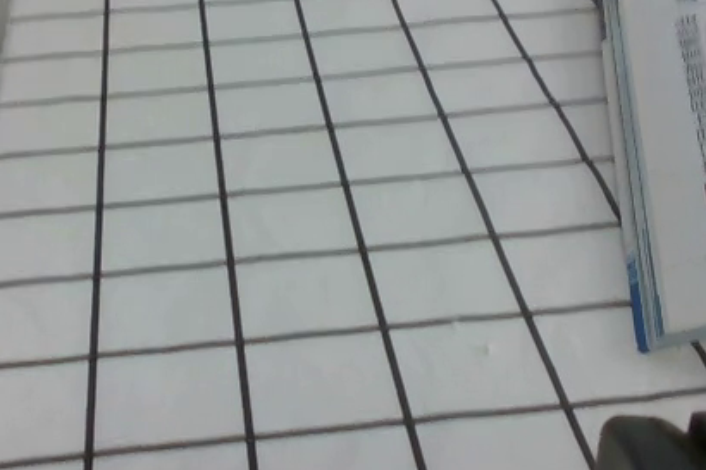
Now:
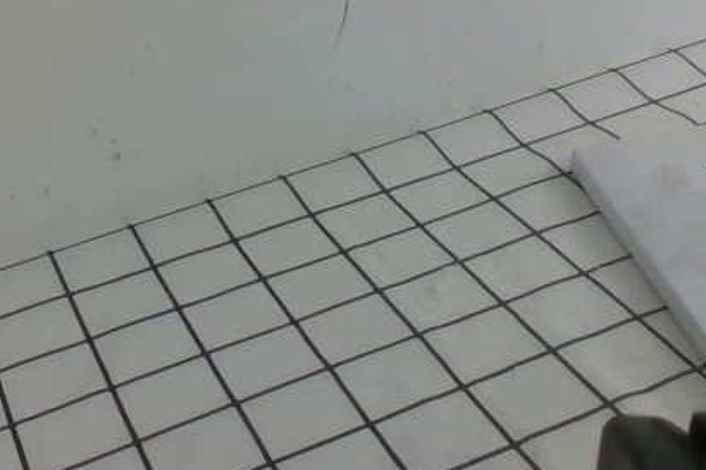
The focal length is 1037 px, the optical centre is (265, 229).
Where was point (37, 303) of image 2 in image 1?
out of view
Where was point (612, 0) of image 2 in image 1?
out of view
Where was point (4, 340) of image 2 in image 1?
[323, 19]
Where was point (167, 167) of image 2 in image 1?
out of view
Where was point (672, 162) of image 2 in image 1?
out of view
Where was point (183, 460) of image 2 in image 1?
[489, 148]
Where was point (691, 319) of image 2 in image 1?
out of view
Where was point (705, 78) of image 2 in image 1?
out of view
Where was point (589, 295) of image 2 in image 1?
out of view
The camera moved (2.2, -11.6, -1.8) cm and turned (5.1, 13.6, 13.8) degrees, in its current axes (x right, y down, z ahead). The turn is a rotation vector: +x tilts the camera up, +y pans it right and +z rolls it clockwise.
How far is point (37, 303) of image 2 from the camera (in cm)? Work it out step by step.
Same point in image 1: out of view, so can't triangulate
Estimated depth ~ 61.5 cm
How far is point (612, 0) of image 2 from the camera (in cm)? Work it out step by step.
Same point in image 1: out of view, so can't triangulate
Estimated depth ~ 70.6 cm
